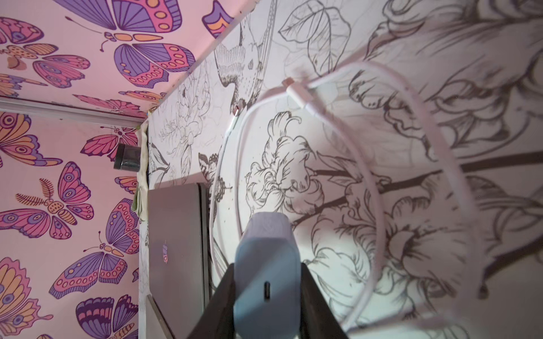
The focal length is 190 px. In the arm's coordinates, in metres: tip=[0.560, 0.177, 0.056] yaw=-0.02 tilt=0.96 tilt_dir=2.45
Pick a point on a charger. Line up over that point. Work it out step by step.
Charger: pixel (267, 258)
Spot straight below the gripper: (316, 254)
Error right in the image: about 0.012 m (as if seen from straight overhead; perspective puts the point's pixel left of the landing spot)
Error up in the image: about 0.013 m (as if seen from straight overhead; perspective puts the point's pixel below the landing spot)
Image right, in the arm's axes = (cos(yaw), sin(yaw)) = (cos(-0.02), sin(-0.02)) = (1.000, -0.020)
Image up, in the arm's axes = (-sin(yaw), cos(yaw)) = (0.020, 1.000)
Move = error right * image right + error up * image up = 0.012 * (1.000, -0.020) + 0.013 * (0.020, 1.000) = (0.012, 0.013) m
Target = tip + move = (0.560, 0.177) + (0.012, 0.013) = (0.572, 0.190) m
Distance to move = sqrt(0.012^2 + 0.013^2) = 0.018 m
Lined up to begin with (within 0.02 m)? 0.018 < 0.02, so yes
